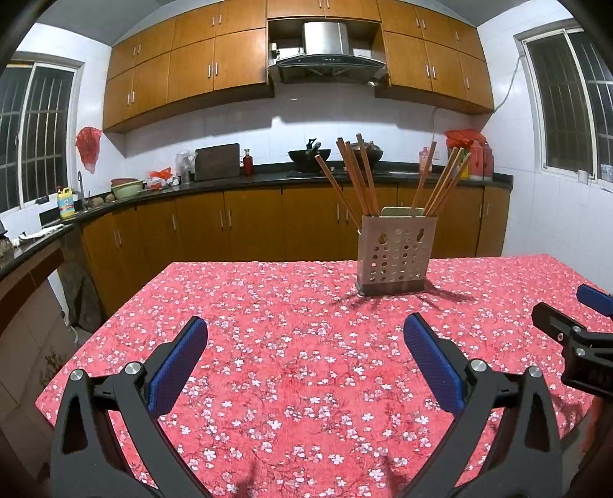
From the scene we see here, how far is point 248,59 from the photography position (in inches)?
51.12

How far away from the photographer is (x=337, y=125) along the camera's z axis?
6.013 ft

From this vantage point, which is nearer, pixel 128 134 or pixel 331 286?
pixel 331 286

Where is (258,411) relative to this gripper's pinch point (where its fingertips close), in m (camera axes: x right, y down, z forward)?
(-0.048, 0.132, 0.066)

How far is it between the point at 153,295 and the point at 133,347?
16.2 cm

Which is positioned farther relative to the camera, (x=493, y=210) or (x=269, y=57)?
(x=493, y=210)

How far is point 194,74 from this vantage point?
4.300ft

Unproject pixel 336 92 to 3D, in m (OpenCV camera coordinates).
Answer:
(0.266, -1.362, 1.735)

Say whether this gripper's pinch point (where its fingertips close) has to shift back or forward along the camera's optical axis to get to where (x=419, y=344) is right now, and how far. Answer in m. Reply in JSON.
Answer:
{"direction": "back", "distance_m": 0.037}

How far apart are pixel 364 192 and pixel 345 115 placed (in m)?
1.84

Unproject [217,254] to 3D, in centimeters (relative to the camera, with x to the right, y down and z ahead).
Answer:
(-62.6, 4.1, 159.8)

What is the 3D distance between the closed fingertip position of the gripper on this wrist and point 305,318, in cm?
23.4

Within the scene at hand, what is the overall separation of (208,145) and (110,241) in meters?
1.20

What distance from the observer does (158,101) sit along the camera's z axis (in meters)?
1.36

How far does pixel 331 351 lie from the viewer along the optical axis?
0.28 metres

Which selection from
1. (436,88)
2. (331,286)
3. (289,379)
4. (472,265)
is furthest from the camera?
(436,88)

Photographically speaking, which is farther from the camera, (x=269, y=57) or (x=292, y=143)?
(x=292, y=143)

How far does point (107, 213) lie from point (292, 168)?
4.965 feet

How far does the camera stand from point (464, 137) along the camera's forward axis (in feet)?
5.43

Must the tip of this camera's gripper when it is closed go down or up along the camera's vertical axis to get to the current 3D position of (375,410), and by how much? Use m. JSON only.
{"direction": "down", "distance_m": 0.130}

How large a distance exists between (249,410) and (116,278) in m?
1.60

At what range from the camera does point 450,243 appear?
1.61m

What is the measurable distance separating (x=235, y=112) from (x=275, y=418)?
2.18m

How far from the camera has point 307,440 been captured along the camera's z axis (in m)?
0.17

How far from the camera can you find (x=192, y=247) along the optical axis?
157.4cm

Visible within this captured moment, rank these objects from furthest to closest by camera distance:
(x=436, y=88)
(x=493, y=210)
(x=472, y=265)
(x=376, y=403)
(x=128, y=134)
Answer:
(x=128, y=134), (x=493, y=210), (x=436, y=88), (x=472, y=265), (x=376, y=403)

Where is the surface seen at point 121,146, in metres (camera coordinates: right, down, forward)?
(-1.926, -1.067, 1.732)
